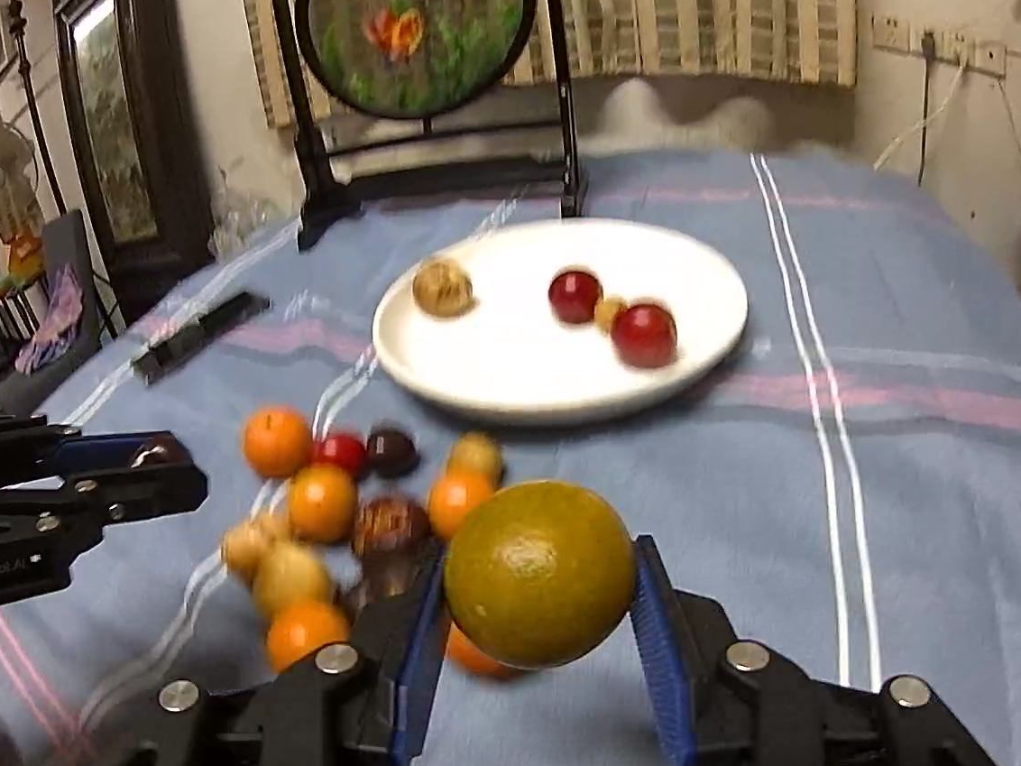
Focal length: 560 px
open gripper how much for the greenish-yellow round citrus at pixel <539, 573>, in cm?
3.8

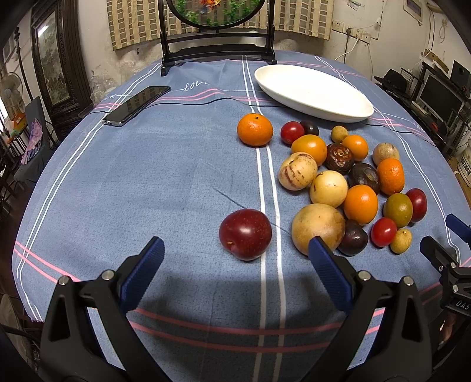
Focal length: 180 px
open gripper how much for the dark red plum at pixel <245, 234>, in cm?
3.6

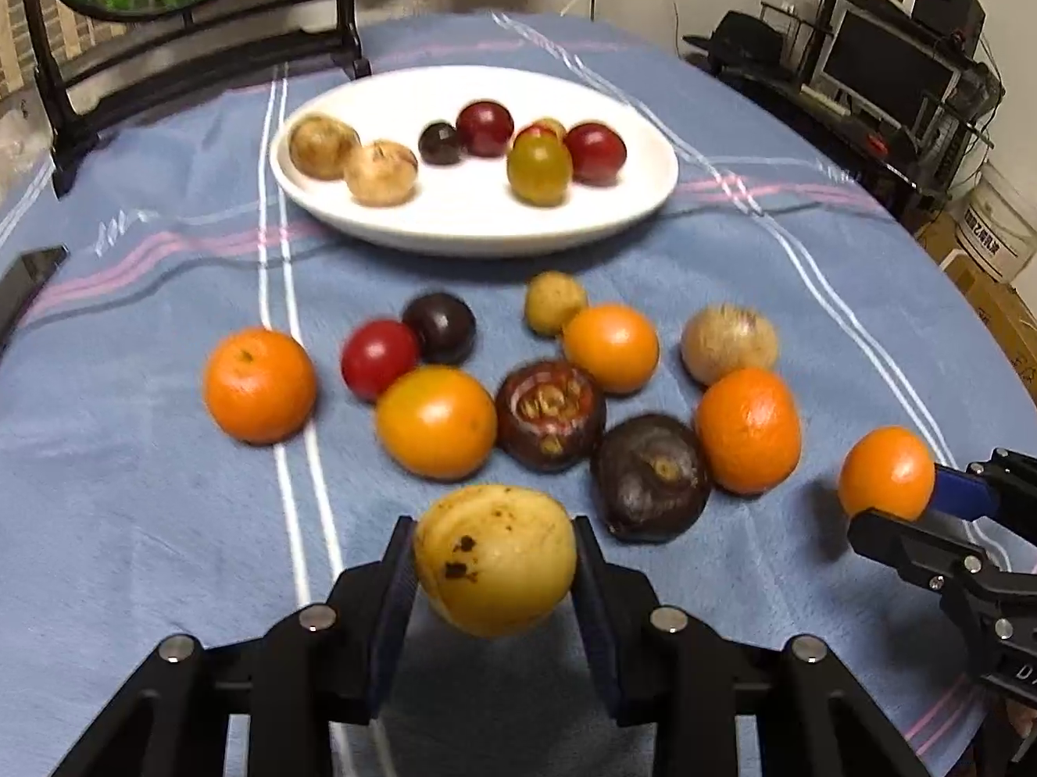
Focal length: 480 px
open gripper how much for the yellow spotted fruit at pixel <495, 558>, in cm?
3.6

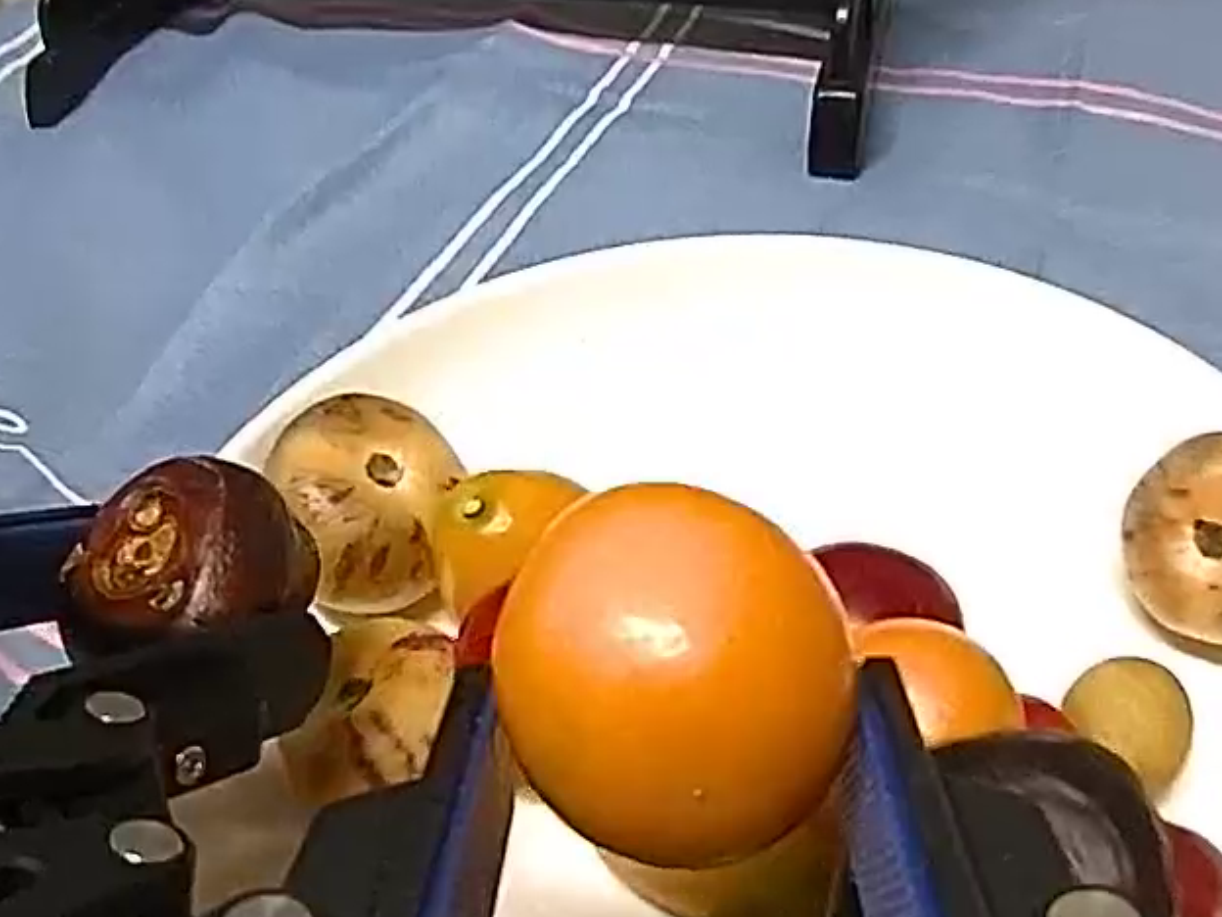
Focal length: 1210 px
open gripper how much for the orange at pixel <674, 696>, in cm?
3.6

